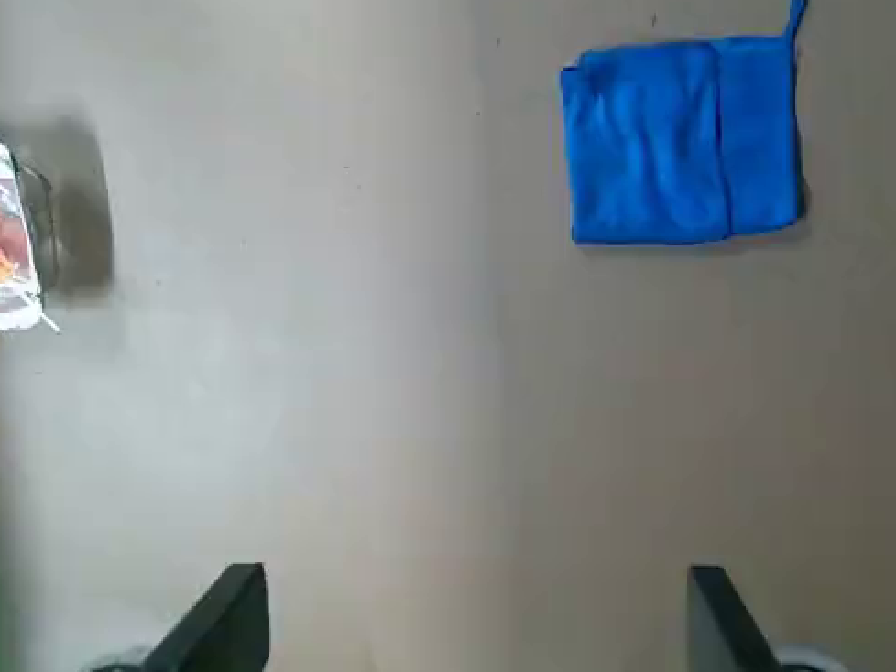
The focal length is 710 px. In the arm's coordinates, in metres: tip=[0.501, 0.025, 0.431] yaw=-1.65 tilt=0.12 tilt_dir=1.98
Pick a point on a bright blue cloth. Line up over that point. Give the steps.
Bright blue cloth: at (678, 129)
Where the gripper would land: (568, 301)
Offset right in the picture ~ 0.082 m
Offset up in the picture ~ 0.133 m
Picture right, in the arm's axes = (cos(yaw), sin(yaw)) = (cos(-1.65), sin(-1.65)) = (-0.079, -0.997)
Picture up, in the arm's axes = (-sin(yaw), cos(yaw)) = (0.997, -0.079)
Move = offset right * picture right + offset up * picture up = 0.082 * (-0.079, -0.997) + 0.133 * (0.997, -0.079) = (0.126, -0.092) m
New position = tip + move = (0.501, 0.025) + (0.126, -0.092) = (0.627, -0.067) m
Length of the move = sqrt(0.126**2 + (-0.092)**2) = 0.156 m
Lined up to begin with (within 0.02 m)? 0.156 >= 0.02, so no
